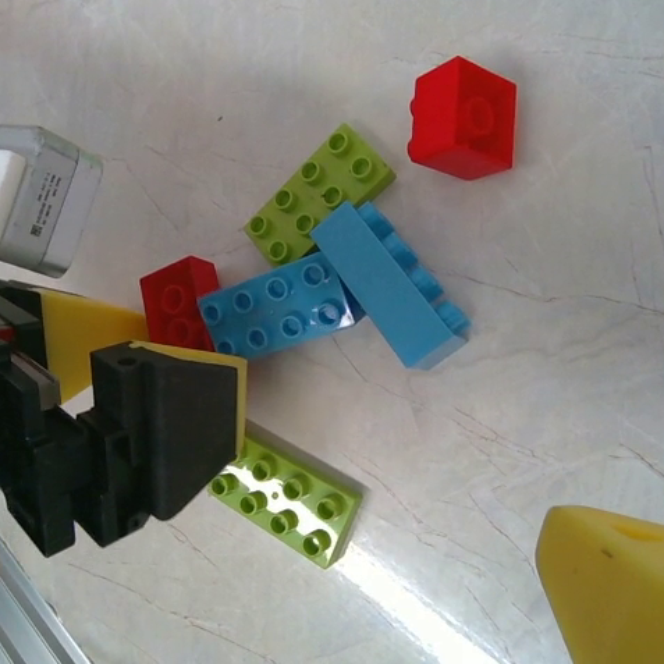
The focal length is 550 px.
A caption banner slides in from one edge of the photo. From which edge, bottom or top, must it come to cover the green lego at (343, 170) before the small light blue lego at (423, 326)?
Top.
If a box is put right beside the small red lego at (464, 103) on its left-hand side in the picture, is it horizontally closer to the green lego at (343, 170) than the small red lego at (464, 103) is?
Yes.
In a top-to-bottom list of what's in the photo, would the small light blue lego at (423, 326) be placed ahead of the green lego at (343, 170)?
No.
